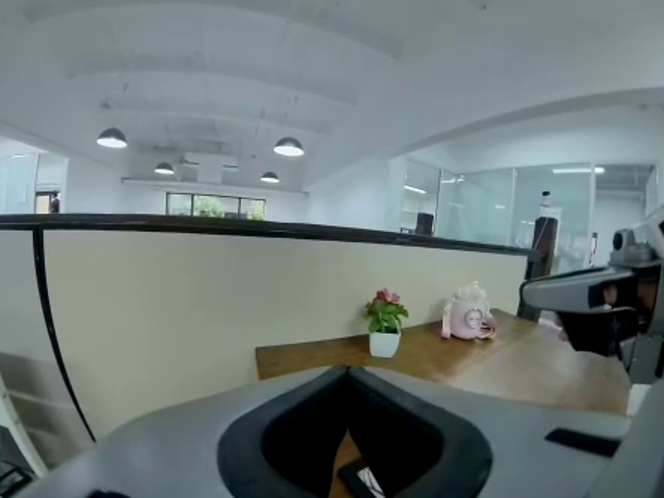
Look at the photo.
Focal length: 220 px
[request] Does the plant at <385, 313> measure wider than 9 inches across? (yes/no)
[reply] No.
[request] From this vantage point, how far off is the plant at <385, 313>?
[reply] The depth is 19.1 inches.
